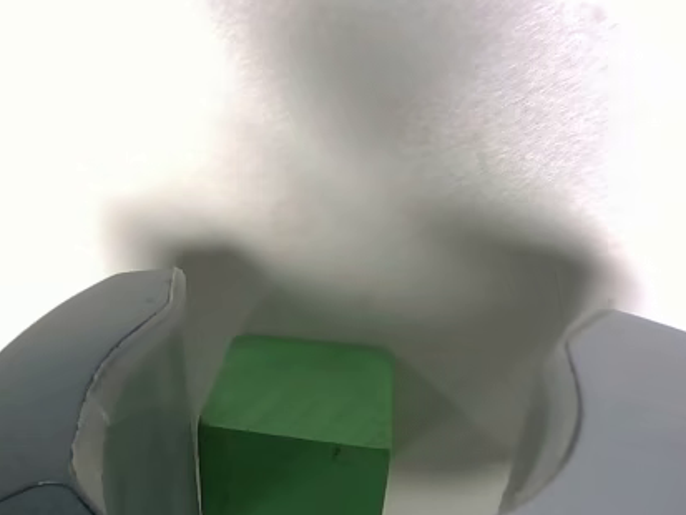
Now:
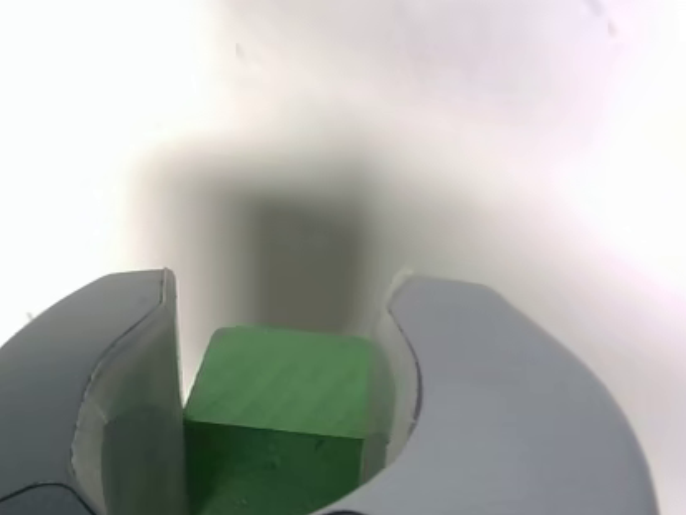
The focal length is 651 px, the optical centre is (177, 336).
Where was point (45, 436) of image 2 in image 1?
on the gripper
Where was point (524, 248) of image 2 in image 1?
out of view
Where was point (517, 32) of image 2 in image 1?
out of view
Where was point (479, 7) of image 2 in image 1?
out of view
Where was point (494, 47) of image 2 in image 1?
out of view
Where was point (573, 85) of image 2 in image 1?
out of view
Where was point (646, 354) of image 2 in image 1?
out of view
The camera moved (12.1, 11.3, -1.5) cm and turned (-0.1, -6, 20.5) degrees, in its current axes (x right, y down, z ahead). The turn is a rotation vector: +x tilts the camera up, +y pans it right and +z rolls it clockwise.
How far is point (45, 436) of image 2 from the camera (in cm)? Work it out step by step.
Same point in image 1: it moves with the camera, so can't triangulate
Estimated depth ≈ 8.1 cm
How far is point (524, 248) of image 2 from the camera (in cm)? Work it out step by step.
Same point in image 1: out of view, so can't triangulate
Estimated depth ≈ 21.0 cm
